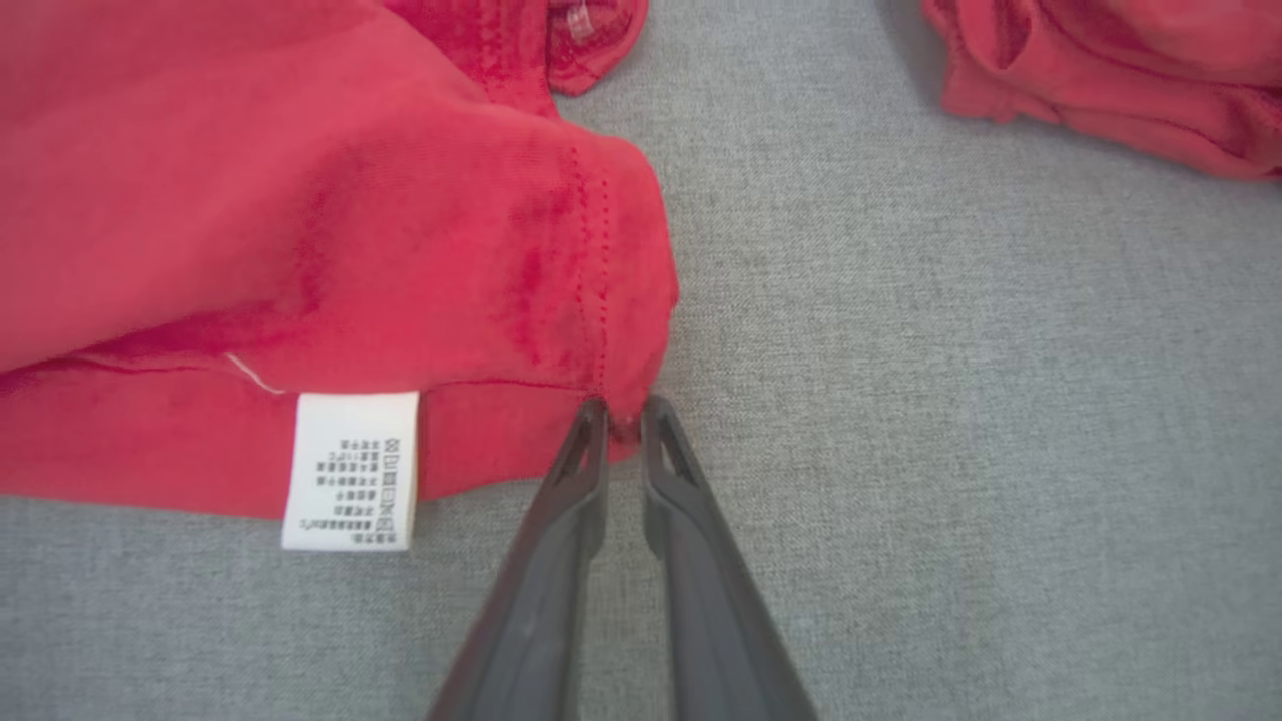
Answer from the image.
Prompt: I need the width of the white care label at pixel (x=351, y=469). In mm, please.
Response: roughly 27 millimeters

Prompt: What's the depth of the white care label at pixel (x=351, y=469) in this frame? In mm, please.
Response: roughly 101 millimeters

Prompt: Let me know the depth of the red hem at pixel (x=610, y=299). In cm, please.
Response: roughly 10.1 centimeters

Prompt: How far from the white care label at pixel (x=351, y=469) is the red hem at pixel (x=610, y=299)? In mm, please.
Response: roughly 65 millimeters

